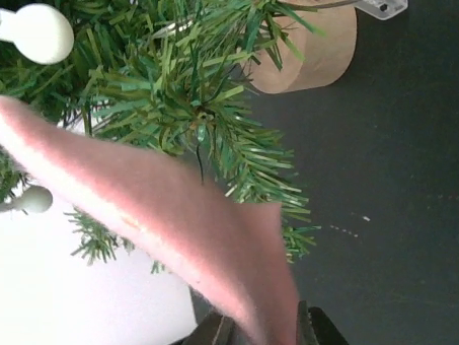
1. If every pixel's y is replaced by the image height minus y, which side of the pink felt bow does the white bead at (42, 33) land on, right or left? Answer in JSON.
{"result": "left"}
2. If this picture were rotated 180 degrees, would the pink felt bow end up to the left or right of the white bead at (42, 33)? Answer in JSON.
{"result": "left"}
